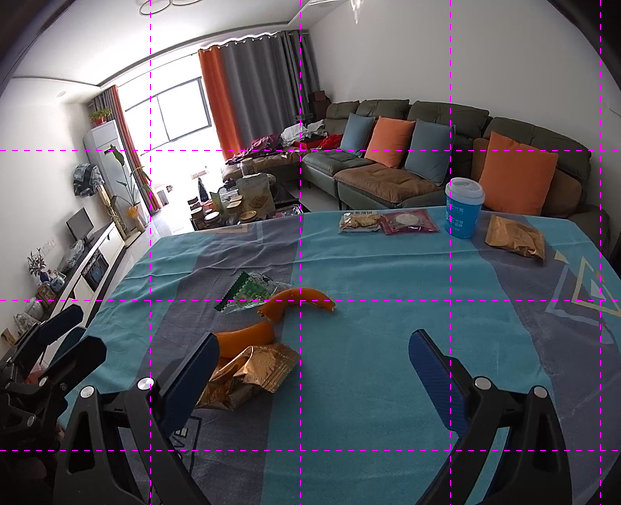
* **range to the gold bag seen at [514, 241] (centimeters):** 25
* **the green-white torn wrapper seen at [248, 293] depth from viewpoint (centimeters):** 25
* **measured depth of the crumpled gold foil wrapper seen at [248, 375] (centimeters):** 15
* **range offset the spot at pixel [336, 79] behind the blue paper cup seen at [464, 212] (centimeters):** 226
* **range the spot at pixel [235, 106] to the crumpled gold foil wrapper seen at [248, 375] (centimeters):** 384
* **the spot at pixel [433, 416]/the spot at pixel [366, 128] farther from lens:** spot at pixel [366, 128]
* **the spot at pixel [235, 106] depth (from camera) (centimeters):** 283
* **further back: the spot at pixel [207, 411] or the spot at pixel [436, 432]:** spot at pixel [207, 411]
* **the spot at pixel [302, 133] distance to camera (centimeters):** 260
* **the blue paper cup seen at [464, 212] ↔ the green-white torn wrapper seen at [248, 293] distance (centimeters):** 29
